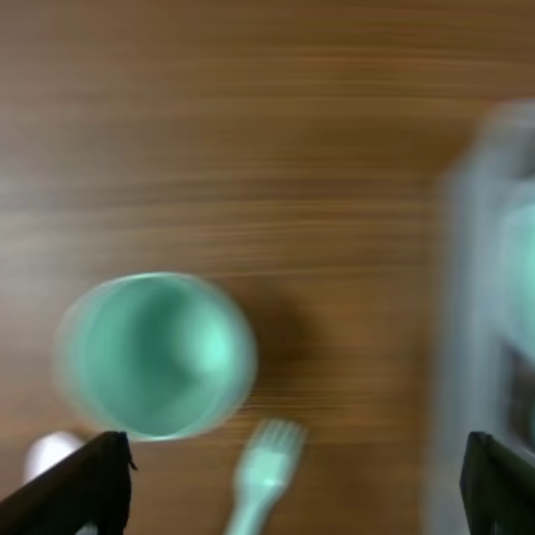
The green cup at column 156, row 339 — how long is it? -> ~11.7 centimetres
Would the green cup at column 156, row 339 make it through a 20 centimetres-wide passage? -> yes
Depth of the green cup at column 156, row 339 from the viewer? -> ~26.9 centimetres
